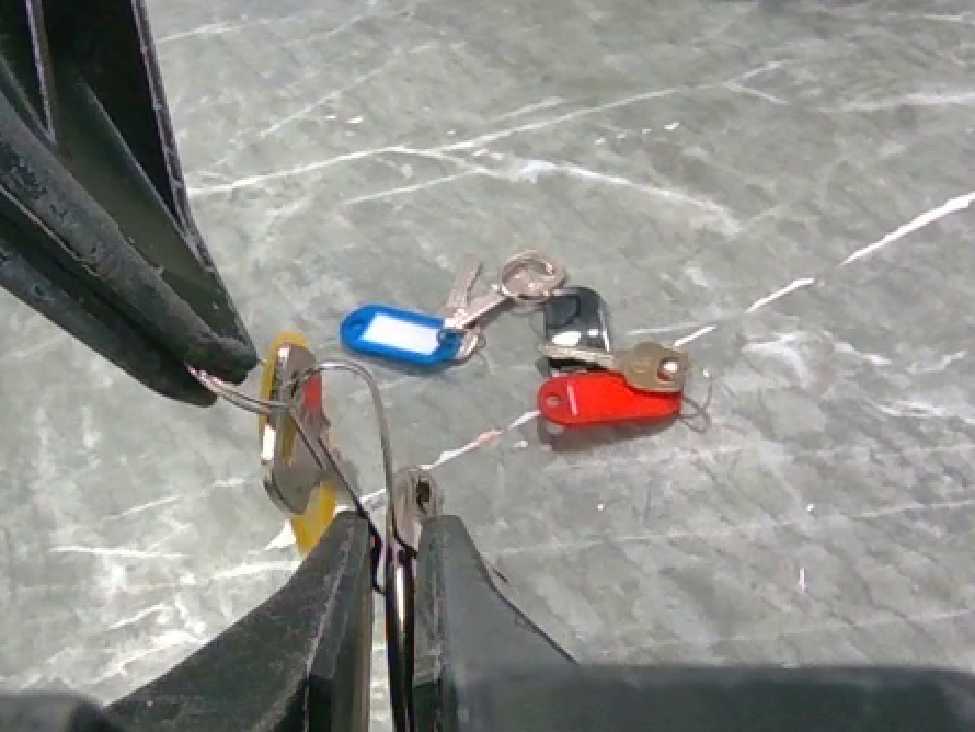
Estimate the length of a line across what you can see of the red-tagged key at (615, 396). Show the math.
Real span ~ 4.6 cm
Edges: (537, 401), (675, 393)
Apparent span = sqrt((675 - 537)**2 + (401 - 393)**2) = 138 px
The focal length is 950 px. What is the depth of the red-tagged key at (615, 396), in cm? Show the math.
Depth = focal length * real span / apparent span = 950 * 4.6 / 138 = 31.7 cm
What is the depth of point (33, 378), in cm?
38.6
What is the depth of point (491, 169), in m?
0.407
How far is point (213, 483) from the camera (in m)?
0.339
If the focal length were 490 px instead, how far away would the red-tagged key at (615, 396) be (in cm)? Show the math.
Depth = focal length * real span / apparent span = 490 * 4.6 / 138 = 16.3 cm
